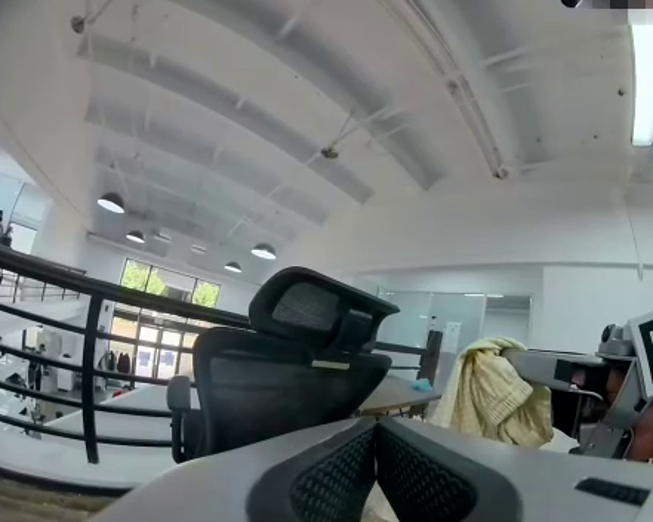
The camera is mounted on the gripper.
[request] Tell me the distance between the camera and the surface at (x=523, y=188). No need to be exact.
[reply] Maybe 7 feet.
[request] What distance is the surface at (x=350, y=178) from the camera at? No need to be exact.
[reply] Its depth is about 12 feet.
[request] If I'm looking through this camera, how far away is the surface at (x=237, y=166)? No need to be exact.
[reply] Somewhere near 13 feet.
[request] What is the distance between the surface at (x=473, y=135) and the surface at (x=421, y=169), measured point to point? No need to be exact.
[reply] 3 feet
[request] Determine whether the surface at (x=421, y=169) is located at a distance greater than 5 feet from the camera.
[reply] yep
[request] Please report the distance between the lens and the surface at (x=473, y=135). No need to be exact.
[reply] I'd estimate 7 feet.
[request] Is the surface at (x=403, y=172) nearer than 20 feet to the camera or not?
[reply] yep
[request] Distance from the surface at (x=350, y=178) to the surface at (x=403, y=172)? No need to be exact.
[reply] Best guess: 3 feet.
